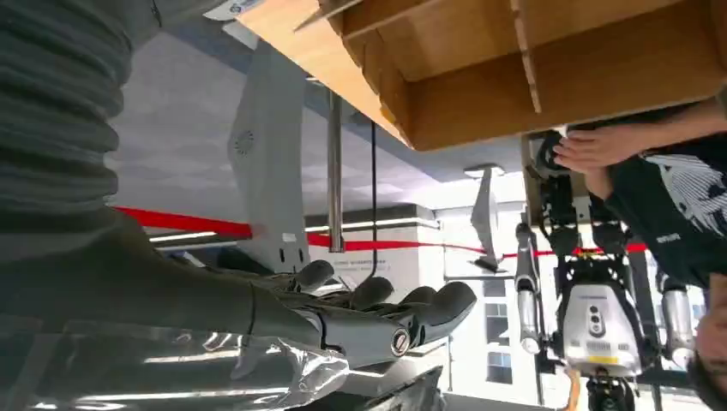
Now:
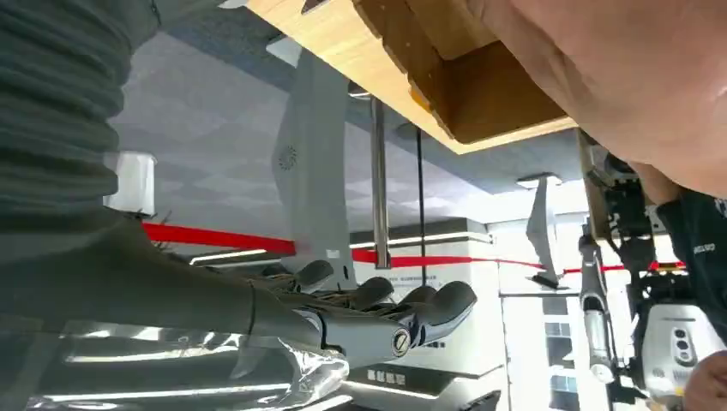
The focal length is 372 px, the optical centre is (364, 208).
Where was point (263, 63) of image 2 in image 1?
[218, 41]
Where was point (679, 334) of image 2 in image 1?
[593, 310]
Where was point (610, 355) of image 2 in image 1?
[538, 330]
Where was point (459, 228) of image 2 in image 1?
[408, 213]
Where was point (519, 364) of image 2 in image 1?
[460, 342]
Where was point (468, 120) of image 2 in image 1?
[427, 132]
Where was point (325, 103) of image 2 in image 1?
[283, 88]
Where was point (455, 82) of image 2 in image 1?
[416, 100]
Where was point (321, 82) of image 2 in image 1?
[279, 67]
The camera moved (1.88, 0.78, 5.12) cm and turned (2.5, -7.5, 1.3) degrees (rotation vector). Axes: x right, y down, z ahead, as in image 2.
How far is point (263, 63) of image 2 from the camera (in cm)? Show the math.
Same point in image 1: (218, 41)
Lens distortion: small
Without the rotation = (218, 41) rotated by (-2.5, 7.5, -1.3) degrees = (270, 69)
Disparity in x = 270 - 263 = 7 px, too small to triangulate
Estimated depth ≈ 162.2 cm
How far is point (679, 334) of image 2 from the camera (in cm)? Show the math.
Same point in image 1: (593, 310)
Lens distortion: small
Without the rotation = (593, 310) rotated by (-2.5, 7.5, -1.3) degrees = (673, 332)
Disparity in x = 673 - 679 = -6 px, too small to triangulate
Estimated depth ≈ 138.1 cm
